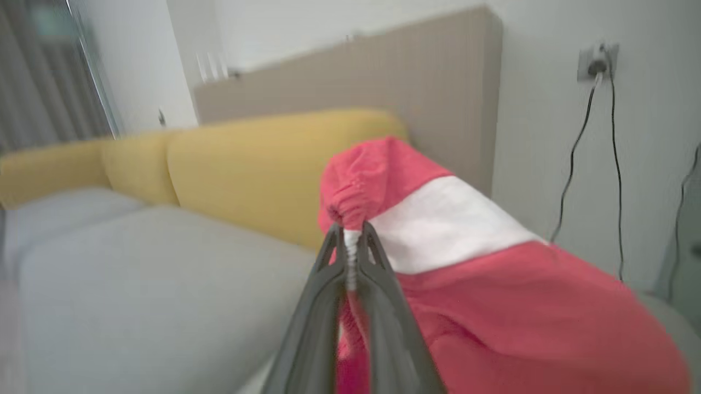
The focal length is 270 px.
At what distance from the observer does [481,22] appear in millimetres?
627

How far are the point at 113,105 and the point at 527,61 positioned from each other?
10.092ft

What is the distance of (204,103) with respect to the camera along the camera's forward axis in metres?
1.440

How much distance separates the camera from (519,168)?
0.911 metres

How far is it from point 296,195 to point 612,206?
0.960 meters

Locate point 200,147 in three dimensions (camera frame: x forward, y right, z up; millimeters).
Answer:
(1031, -584, 241)

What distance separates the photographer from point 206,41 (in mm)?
1487

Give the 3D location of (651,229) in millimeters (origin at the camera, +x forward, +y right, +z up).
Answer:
(754, 899, -59)

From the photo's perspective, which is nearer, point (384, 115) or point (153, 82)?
point (384, 115)

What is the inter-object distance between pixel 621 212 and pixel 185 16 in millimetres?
2097

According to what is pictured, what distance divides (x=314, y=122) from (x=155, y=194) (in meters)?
1.184

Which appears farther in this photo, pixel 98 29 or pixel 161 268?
pixel 98 29

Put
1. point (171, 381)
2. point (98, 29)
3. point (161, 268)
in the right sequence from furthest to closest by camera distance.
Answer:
point (98, 29) > point (161, 268) > point (171, 381)

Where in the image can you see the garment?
(493, 306)

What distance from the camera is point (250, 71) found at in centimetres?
114.7

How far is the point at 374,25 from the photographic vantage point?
1018mm

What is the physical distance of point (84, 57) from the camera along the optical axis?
236.0cm

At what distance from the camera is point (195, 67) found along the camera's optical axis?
1461 millimetres
